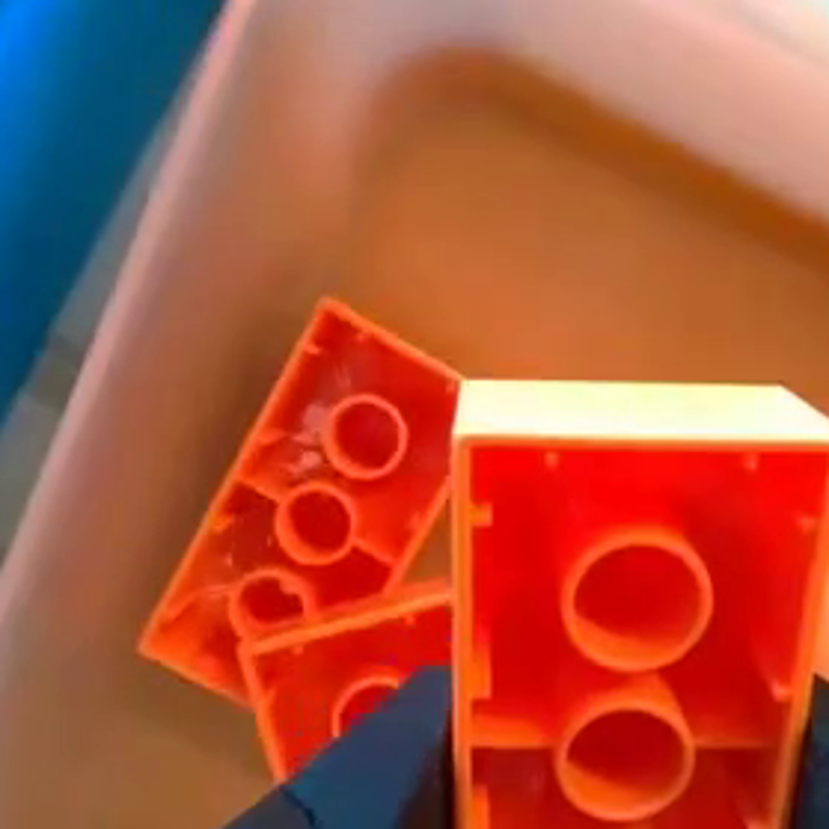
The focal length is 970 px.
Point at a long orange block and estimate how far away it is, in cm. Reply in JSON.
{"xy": [649, 491], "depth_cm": 8.4}
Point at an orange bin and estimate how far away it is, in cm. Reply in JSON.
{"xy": [785, 221], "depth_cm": 16.4}
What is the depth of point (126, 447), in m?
0.13
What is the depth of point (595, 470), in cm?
8.3
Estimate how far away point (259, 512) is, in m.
0.16
